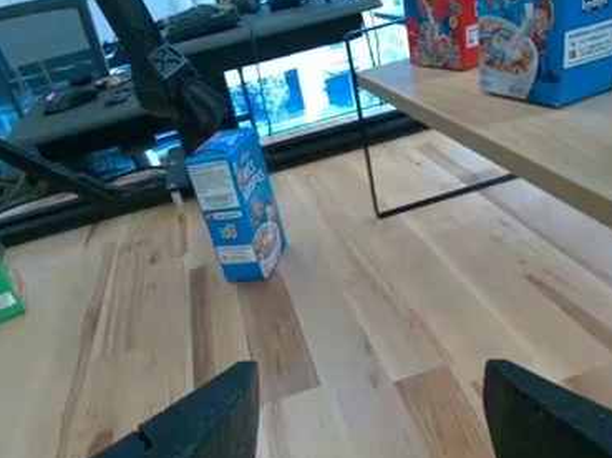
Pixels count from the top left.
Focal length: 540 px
the blue cereal box at pixel <226, 163> longest dimension (cm): 13.3
the red box at pixel <437, 24> camera depth (cm): 41.2
the blue cereal box at pixel <226, 163> depth from viewpoint (cm): 44.3
